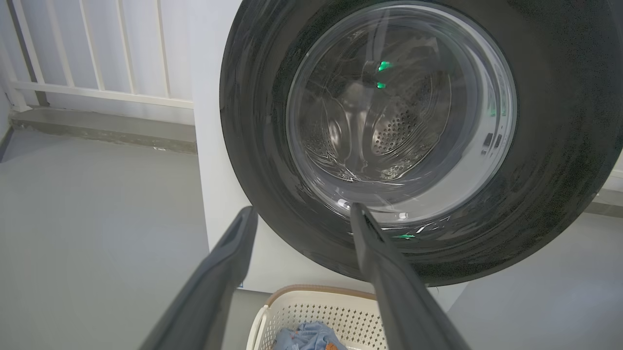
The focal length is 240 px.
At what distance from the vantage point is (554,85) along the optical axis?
0.910 feet

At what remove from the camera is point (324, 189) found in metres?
0.420

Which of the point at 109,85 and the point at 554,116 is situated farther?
the point at 109,85

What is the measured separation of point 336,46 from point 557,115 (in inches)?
11.59

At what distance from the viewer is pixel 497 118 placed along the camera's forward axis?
349mm

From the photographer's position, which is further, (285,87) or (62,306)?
(62,306)

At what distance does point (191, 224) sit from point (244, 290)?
0.978ft

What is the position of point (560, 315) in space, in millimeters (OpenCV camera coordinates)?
(666, 392, 597)

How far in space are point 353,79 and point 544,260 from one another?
945mm

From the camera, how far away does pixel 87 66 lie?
3.472 feet

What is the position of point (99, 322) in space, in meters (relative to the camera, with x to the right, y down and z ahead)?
(-0.428, 0.315, 0.470)

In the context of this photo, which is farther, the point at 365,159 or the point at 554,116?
the point at 365,159

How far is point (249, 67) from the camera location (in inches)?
12.22

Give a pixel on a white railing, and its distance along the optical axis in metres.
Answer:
[93,54], 1.021 metres

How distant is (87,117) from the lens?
1.206 meters

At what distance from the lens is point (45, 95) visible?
121.3 cm

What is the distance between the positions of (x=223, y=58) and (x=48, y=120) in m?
1.440

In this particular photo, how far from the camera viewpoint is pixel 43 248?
1.973 ft
